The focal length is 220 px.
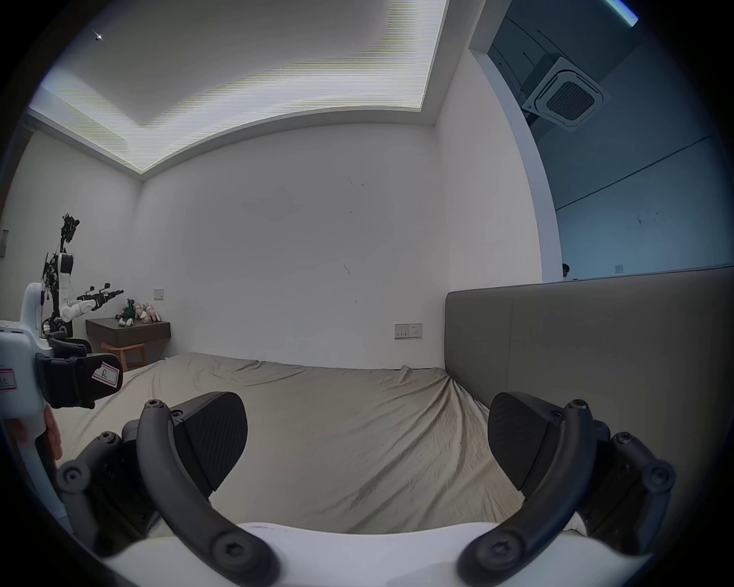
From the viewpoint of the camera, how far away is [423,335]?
1.38 m

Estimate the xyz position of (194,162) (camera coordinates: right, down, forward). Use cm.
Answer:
(-169.0, -129.0, 142.5)

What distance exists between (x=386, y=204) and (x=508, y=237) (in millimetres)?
889

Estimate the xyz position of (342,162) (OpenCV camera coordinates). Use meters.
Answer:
(-0.178, -0.970, 1.408)

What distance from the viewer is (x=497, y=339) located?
27.28 inches

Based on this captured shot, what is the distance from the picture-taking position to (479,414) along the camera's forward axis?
0.71m

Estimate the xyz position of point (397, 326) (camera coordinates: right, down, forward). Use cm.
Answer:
(19.9, 21.0, 138.7)

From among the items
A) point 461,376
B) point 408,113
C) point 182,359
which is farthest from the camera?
point 408,113

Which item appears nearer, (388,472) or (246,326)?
(388,472)

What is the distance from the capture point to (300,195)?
1407 millimetres

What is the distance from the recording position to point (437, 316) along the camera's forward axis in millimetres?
1382

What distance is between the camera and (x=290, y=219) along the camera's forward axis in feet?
4.61

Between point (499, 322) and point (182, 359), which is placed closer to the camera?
point (499, 322)

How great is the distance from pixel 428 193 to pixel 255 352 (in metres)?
1.68

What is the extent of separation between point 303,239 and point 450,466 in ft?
4.71

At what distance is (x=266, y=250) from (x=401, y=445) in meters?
1.40

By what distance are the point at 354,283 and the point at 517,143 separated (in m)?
1.17

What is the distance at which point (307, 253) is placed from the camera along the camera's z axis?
55.12 inches

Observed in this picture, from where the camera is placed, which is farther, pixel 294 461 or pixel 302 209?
pixel 302 209

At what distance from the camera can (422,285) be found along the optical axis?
1.39 m

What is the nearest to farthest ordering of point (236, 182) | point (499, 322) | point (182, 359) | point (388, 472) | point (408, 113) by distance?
point (388, 472) → point (499, 322) → point (182, 359) → point (408, 113) → point (236, 182)

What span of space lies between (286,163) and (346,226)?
0.73 meters

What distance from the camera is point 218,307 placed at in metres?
1.40
